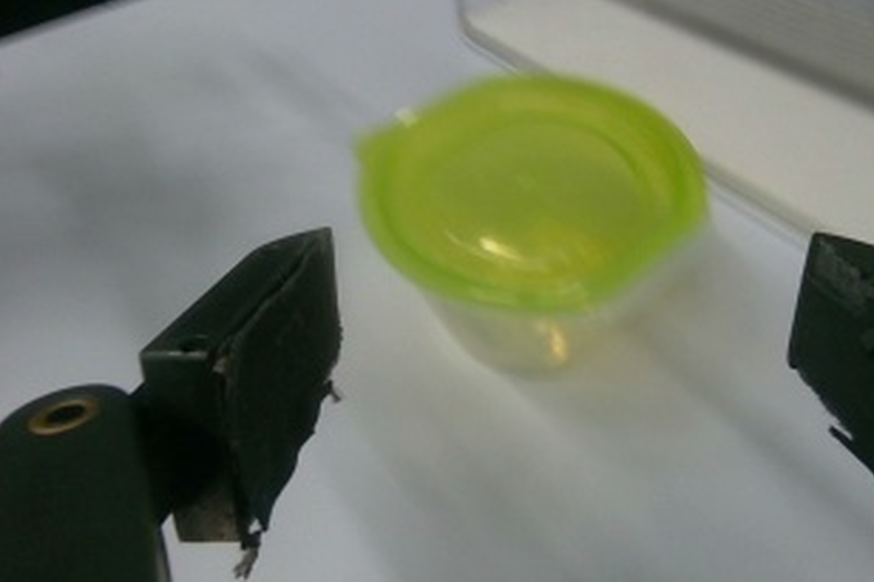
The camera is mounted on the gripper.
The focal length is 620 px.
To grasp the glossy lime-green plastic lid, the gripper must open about 10.3 cm.
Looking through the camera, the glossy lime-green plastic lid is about 19.5 cm away.
